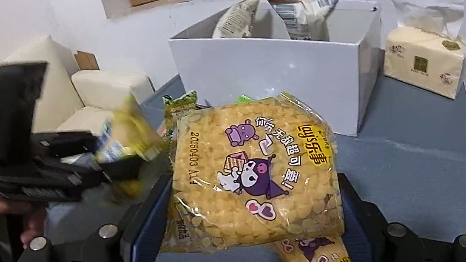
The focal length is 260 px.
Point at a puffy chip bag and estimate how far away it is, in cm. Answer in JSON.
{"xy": [254, 177], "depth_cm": 9.7}
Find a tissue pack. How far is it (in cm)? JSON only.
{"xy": [426, 60], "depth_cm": 31.1}
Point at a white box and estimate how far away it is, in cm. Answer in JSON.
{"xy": [331, 75], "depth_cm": 26.4}
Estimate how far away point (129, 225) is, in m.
0.073
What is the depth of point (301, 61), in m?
0.274
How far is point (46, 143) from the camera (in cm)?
19.3
